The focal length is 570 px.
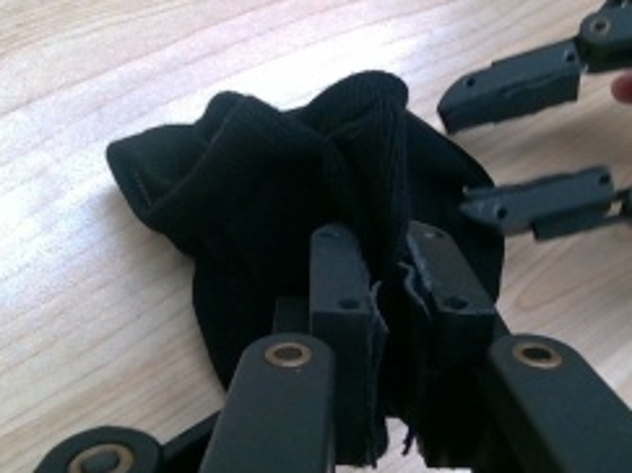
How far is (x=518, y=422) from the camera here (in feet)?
0.208

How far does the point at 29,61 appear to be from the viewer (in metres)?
0.150

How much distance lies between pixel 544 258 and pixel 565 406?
5.98 inches

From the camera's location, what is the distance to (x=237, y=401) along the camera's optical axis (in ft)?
0.209

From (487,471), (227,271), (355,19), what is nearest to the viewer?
(487,471)

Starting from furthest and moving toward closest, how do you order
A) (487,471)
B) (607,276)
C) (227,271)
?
1. (607,276)
2. (227,271)
3. (487,471)

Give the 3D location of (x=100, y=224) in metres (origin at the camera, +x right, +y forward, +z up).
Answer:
(-0.056, 0.148, 0.003)

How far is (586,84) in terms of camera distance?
0.231m

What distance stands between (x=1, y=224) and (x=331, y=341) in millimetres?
102

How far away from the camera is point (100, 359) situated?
141mm

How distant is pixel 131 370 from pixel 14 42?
0.091 meters

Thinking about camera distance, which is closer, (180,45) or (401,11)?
(180,45)

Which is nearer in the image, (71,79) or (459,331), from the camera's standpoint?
(459,331)

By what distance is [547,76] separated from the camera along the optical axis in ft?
0.531

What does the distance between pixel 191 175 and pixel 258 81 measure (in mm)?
60

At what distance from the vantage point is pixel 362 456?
0.270 feet

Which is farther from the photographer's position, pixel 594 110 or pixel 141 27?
pixel 594 110

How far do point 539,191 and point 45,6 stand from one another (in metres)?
0.143

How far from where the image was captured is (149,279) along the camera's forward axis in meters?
0.150

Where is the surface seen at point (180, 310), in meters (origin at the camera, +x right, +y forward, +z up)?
(-0.036, 0.150, -0.020)

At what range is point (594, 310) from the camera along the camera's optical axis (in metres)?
0.208

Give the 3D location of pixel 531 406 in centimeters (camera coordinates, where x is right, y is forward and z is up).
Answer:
(2.4, 6.3, -1.9)

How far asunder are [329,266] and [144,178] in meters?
0.068
